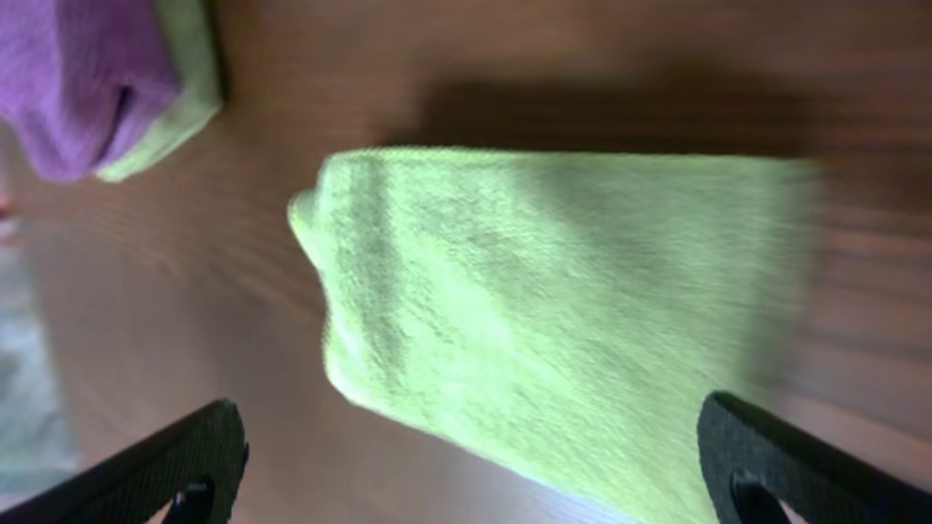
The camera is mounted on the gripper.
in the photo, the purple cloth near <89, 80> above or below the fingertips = above
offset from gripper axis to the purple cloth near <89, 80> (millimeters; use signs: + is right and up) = [-197, 55]
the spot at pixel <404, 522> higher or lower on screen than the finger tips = lower
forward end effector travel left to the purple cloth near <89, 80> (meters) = 0.189
